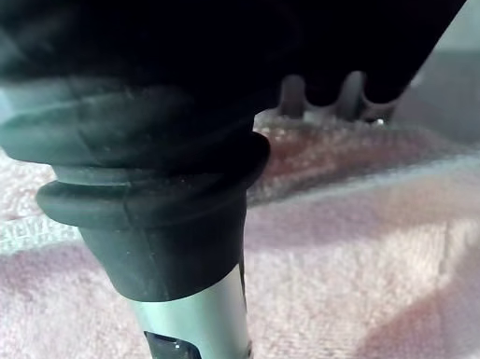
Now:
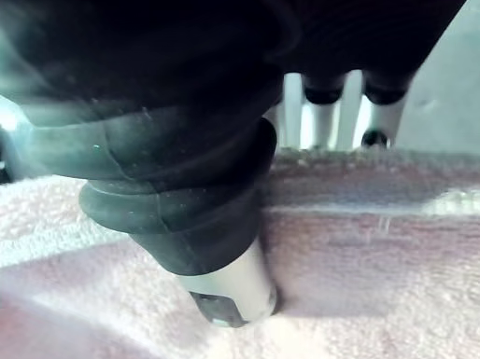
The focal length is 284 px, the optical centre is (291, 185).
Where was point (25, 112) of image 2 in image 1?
moved
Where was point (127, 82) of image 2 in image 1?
on the gripper
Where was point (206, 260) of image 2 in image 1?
on the gripper
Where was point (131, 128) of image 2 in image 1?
moved
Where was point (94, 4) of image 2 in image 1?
on the gripper
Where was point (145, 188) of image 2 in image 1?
on the gripper
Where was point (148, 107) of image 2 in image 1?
on the gripper
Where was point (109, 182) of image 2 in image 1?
on the gripper
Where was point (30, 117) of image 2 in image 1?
moved
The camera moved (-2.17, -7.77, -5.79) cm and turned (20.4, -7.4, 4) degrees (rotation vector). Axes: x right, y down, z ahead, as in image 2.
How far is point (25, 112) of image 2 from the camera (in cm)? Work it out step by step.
Match in image 1: it moved, so can't triangulate
Depth by eye ~ 6.3 cm
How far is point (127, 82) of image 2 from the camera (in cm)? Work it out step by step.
Match in image 1: it moves with the camera, so can't triangulate
Depth by eye ~ 5.4 cm
